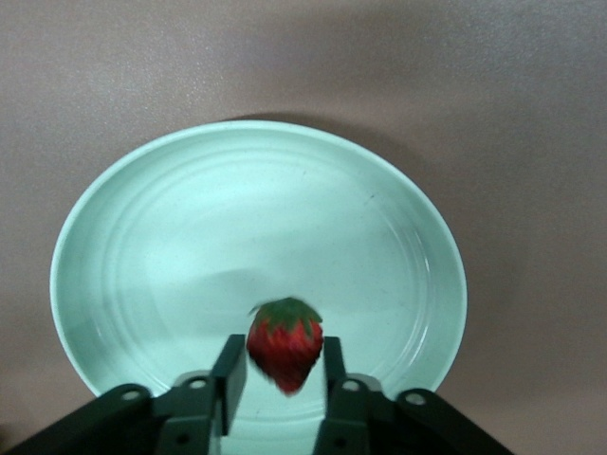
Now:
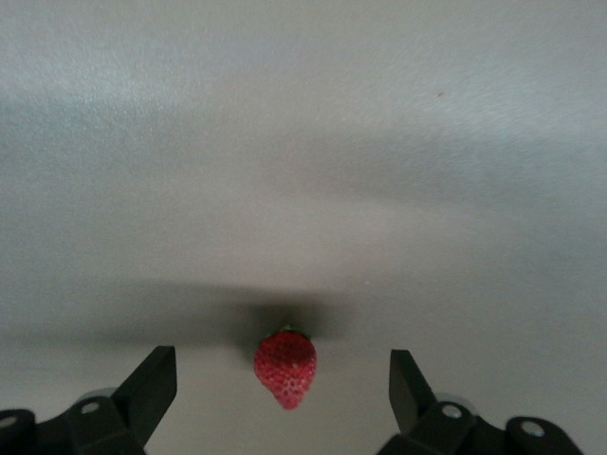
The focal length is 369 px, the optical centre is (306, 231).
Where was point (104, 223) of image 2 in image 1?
out of view
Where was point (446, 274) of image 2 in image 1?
out of view
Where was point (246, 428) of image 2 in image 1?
out of view
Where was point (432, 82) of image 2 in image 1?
out of view
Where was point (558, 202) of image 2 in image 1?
out of view
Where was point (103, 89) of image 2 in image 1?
out of view
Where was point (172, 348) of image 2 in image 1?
on the gripper
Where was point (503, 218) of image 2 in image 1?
out of view
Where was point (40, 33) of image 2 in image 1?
out of view
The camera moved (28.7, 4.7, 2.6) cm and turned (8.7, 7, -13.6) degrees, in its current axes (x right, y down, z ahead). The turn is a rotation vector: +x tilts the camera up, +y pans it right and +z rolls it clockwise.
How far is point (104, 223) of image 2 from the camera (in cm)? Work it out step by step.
In image 1: out of view, so can't triangulate
Estimated depth ≈ 17.3 cm
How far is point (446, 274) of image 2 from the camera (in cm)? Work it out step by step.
In image 1: out of view, so can't triangulate
Estimated depth ≈ 18.9 cm
